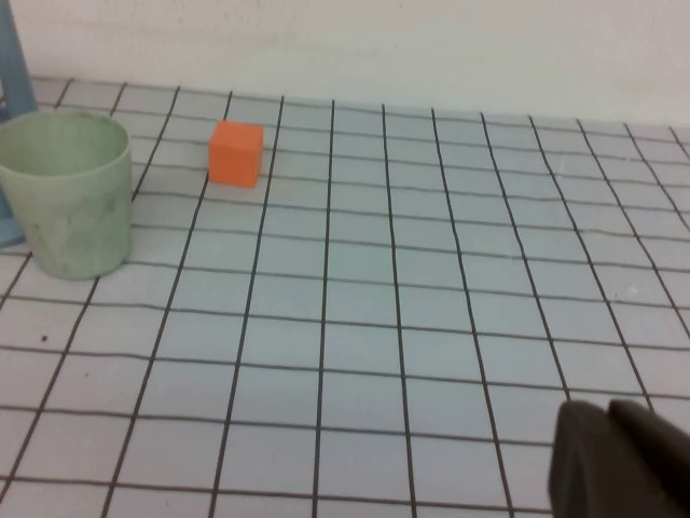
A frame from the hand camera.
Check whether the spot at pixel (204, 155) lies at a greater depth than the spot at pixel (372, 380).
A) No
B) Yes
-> B
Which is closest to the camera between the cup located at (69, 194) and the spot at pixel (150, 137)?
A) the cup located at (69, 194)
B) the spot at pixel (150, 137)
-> A
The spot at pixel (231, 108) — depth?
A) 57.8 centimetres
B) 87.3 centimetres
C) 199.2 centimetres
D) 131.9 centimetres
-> A
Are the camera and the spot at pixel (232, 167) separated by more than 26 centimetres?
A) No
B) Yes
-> B
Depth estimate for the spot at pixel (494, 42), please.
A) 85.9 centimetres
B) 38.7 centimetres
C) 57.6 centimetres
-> C
